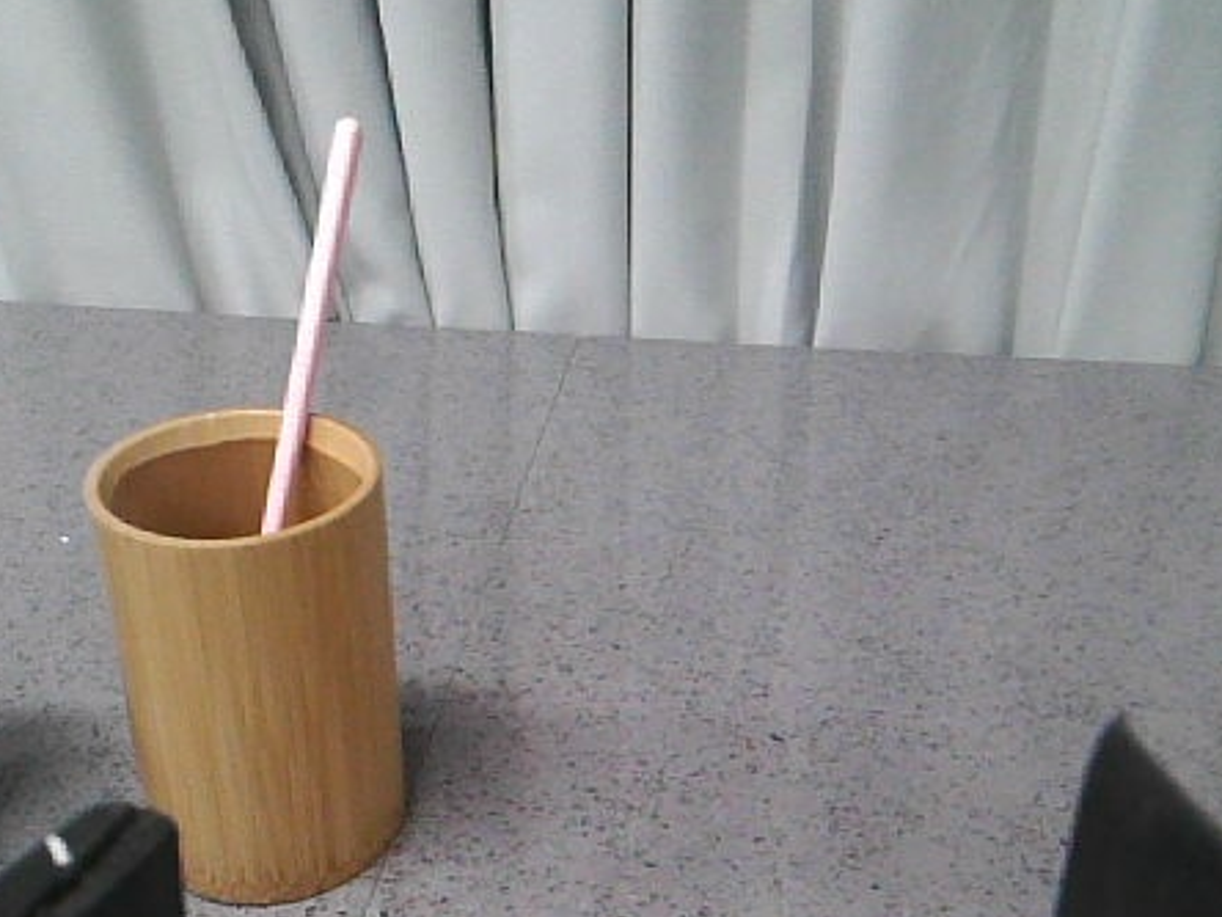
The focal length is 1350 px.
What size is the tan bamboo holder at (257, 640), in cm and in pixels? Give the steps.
Real size ≈ 15.0 cm
Edges: (228, 411), (266, 902)
Size in the image = sqrt((266 - 228)^2 + (902 - 411)^2) = 492 px
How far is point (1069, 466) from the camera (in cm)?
66.6
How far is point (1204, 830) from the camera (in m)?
0.100
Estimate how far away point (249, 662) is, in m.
0.372
